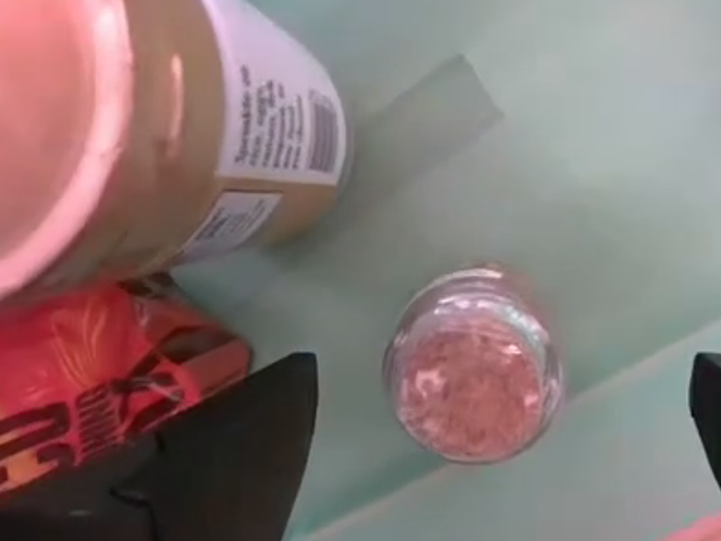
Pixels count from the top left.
- viewer distance to the surface at 186,326 (millimetres): 167
- the pink lid at pixel 26,102 distance to camera (millimetres): 72
- farther from lens, the red packet at pixel 80,378 or the surface at 80,2: red packet at pixel 80,378
- d(the red packet at pixel 80,378, the pink lid at pixel 26,102) (millimetres): 76
- range to the surface at 604,194 (millimetres): 164
